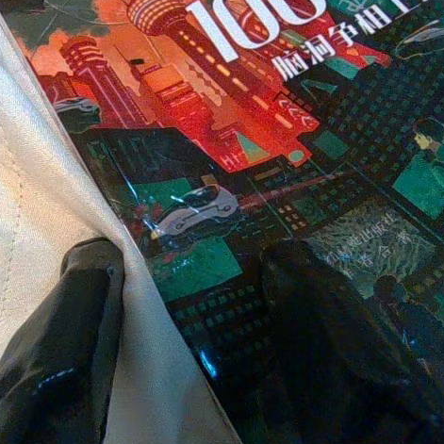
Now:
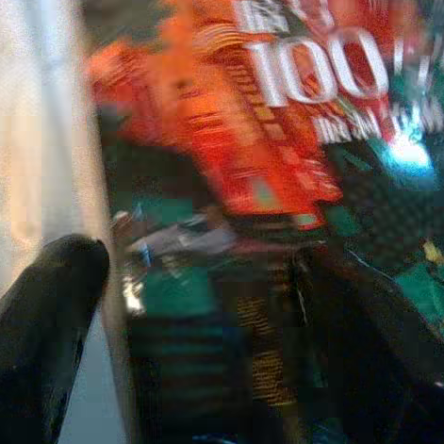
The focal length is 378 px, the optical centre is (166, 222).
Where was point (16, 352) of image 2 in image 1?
on the gripper
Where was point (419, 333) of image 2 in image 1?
on the gripper
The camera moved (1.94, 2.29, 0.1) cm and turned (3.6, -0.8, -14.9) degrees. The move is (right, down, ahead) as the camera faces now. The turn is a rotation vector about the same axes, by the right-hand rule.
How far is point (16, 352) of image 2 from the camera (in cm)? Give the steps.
Match in image 1: it moves with the camera, so can't triangulate
Depth by eye ~ 6.0 cm
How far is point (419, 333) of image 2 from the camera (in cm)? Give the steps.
Match in image 1: it moves with the camera, so can't triangulate
Depth by eye ~ 6.1 cm
